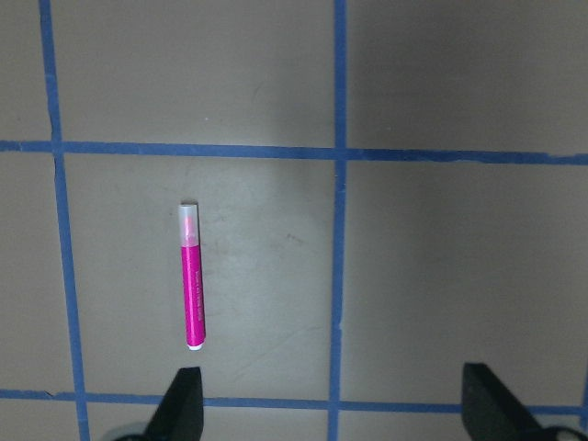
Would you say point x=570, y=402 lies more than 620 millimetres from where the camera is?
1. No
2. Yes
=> 1. No
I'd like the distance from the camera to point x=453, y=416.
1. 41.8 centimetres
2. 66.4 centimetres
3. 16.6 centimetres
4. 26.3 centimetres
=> 1. 41.8 centimetres
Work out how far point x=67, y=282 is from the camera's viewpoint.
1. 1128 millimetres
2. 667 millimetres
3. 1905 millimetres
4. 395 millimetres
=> 4. 395 millimetres
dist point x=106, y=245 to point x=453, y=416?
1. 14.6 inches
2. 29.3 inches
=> 1. 14.6 inches
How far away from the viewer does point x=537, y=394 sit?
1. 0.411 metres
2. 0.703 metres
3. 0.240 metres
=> 1. 0.411 metres
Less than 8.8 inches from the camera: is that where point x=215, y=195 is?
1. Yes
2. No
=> 2. No
